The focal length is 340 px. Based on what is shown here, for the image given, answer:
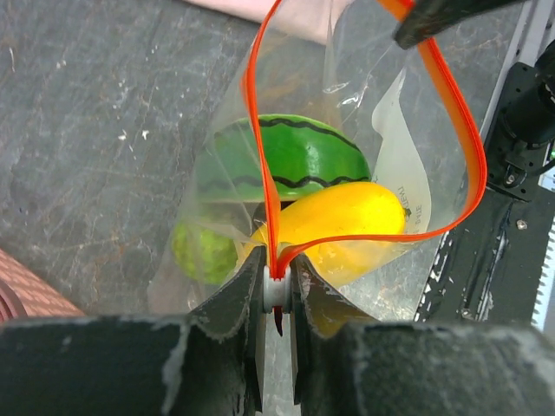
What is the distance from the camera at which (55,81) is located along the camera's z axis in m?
0.393

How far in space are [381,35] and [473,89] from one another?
0.143 m

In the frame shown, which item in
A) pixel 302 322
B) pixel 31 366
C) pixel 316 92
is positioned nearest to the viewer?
pixel 31 366

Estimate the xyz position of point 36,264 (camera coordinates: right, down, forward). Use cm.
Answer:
(-24.0, 5.6, 32.7)

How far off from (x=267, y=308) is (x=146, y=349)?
84 millimetres

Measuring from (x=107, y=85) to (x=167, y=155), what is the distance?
121 mm

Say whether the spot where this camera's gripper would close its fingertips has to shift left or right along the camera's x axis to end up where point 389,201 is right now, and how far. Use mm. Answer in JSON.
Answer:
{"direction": "right", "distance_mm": 64}

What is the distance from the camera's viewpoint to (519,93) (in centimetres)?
43.7

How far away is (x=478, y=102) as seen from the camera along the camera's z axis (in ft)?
1.438

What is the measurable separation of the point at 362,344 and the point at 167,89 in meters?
0.426

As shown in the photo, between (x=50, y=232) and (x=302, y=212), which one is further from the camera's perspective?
(x=50, y=232)

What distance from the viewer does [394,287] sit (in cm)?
35.1

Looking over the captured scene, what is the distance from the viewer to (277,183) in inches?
9.02

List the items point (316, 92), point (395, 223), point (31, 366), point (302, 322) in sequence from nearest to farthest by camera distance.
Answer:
point (31, 366) < point (302, 322) < point (395, 223) < point (316, 92)

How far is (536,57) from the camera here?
1.558 feet

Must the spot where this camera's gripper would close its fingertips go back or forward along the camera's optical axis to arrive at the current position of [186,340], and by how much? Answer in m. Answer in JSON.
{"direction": "back", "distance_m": 0.115}

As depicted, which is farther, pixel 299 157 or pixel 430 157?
pixel 430 157

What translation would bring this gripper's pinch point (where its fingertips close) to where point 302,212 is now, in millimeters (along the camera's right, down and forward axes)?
(14, -16, 51)

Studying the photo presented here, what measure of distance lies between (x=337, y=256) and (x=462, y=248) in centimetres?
25.0

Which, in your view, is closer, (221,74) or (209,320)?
(209,320)

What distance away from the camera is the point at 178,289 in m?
0.331

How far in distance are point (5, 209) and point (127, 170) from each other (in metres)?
0.124

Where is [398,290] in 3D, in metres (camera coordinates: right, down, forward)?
(0.120, 0.087, 0.350)

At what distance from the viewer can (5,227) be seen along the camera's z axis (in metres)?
0.335

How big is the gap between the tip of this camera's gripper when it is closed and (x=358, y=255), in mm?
60

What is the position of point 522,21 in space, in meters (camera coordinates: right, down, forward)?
(0.354, -0.275, 0.495)

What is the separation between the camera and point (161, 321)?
3.4 cm
